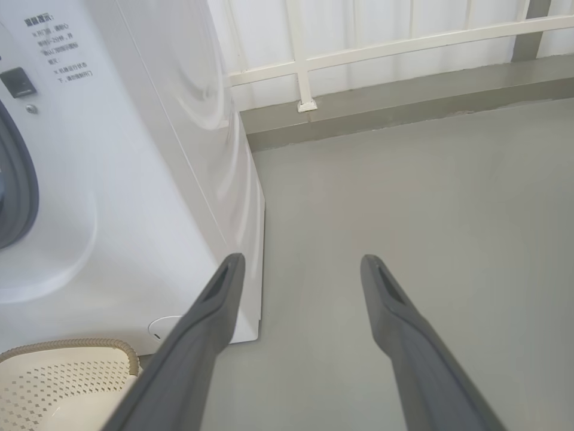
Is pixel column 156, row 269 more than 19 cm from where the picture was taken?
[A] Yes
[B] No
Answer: [A]
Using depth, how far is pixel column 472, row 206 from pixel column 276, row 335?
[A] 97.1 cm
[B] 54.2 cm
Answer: [B]
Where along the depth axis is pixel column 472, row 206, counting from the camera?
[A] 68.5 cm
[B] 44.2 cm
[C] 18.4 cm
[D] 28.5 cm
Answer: [A]
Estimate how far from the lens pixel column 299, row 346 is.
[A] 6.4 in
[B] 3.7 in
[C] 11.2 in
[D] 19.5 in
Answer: [D]
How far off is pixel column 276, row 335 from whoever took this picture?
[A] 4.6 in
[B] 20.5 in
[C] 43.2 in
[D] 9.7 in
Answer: [B]
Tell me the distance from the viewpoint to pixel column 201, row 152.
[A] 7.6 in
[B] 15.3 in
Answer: [B]
